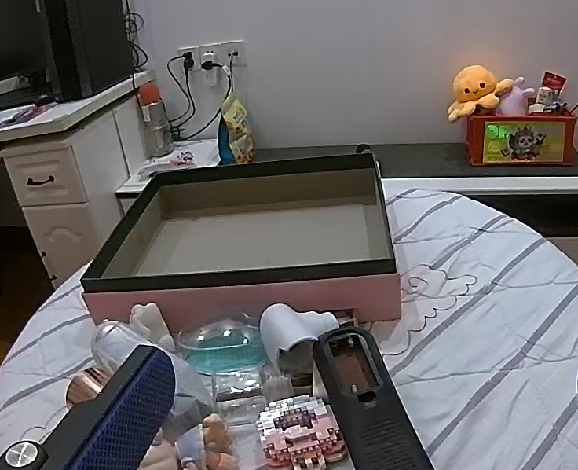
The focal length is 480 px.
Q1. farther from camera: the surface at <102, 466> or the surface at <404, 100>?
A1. The surface at <404, 100>.

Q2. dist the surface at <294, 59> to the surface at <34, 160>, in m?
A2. 0.89 m.

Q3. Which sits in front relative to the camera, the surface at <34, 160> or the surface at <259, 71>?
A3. The surface at <34, 160>.

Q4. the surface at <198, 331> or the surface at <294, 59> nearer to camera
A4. The surface at <198, 331>.

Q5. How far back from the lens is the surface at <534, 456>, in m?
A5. 0.25 m.

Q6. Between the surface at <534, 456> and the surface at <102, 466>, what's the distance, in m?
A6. 0.27 m.

